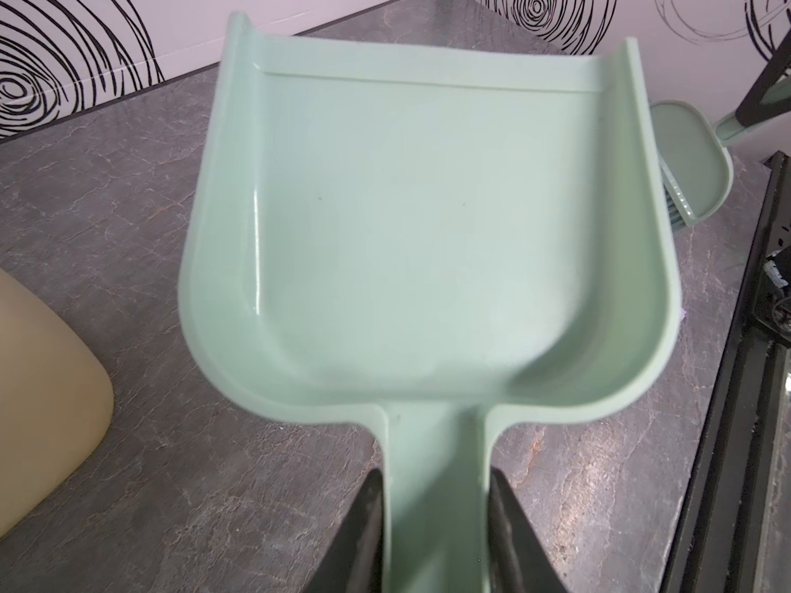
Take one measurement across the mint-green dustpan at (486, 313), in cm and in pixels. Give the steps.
Real size ≈ 13.3 cm
Endpoints: (179, 293), (677, 326)
Apparent size = √((677 - 179)² + (326 - 293)²) = 499 px
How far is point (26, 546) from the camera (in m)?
0.217
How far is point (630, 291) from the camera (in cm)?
11.3
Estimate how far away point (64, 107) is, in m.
0.416
